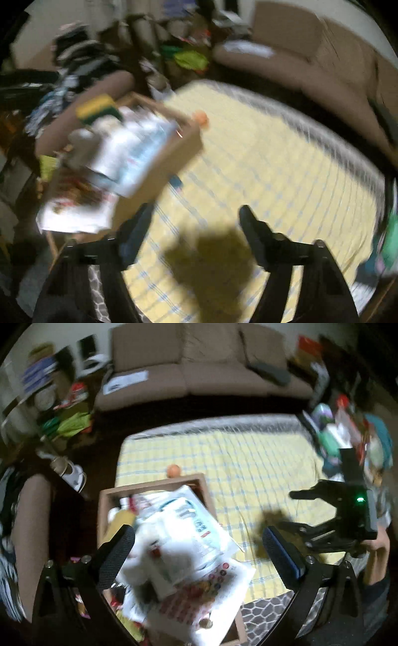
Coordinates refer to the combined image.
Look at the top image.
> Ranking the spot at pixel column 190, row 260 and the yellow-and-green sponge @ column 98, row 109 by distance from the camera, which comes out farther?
yellow-and-green sponge @ column 98, row 109
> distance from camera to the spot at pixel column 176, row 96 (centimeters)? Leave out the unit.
46.1
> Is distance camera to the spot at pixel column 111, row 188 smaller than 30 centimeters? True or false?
True
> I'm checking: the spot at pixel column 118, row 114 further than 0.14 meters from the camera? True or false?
True
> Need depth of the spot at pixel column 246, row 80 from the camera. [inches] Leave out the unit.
33.2
